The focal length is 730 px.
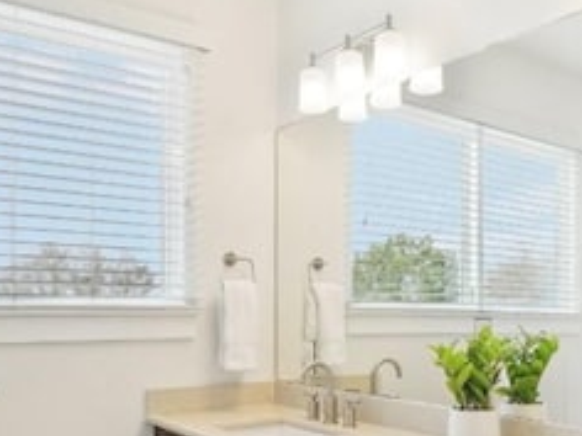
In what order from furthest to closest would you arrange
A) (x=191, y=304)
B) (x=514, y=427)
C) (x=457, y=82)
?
1. (x=191, y=304)
2. (x=457, y=82)
3. (x=514, y=427)

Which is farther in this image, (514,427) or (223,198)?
(223,198)

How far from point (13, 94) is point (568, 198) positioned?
5.88 feet

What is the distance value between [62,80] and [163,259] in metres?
0.70

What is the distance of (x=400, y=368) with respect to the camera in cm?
250

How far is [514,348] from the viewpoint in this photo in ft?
6.53

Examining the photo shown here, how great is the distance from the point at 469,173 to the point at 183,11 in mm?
1262

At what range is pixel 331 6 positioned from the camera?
9.37 feet

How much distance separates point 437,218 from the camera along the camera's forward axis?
8.20 feet

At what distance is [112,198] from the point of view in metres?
2.70

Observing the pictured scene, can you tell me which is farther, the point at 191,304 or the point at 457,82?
the point at 191,304

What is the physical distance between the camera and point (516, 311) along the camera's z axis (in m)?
2.11

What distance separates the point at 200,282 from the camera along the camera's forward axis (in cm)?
281

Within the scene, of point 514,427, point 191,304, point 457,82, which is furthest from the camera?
point 191,304

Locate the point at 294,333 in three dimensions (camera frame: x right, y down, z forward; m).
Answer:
(0.02, 0.48, 2.93)

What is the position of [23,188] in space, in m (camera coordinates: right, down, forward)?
(-0.87, -0.08, 2.54)

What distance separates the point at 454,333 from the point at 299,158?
103 cm

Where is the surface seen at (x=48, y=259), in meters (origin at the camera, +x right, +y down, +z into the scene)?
(-0.80, 0.16, 2.55)

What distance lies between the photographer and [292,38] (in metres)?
3.05

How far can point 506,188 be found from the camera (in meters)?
2.24

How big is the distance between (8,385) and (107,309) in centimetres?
40

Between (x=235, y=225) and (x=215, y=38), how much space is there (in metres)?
0.72
